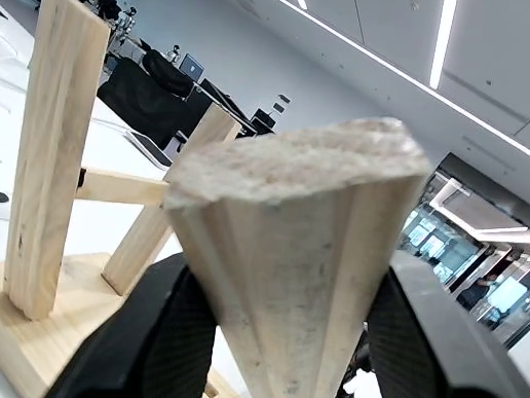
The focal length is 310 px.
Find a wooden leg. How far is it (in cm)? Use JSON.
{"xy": [70, 43], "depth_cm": 16.5}
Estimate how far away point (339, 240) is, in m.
0.06
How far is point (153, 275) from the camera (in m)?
0.07
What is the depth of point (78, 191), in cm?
22.8
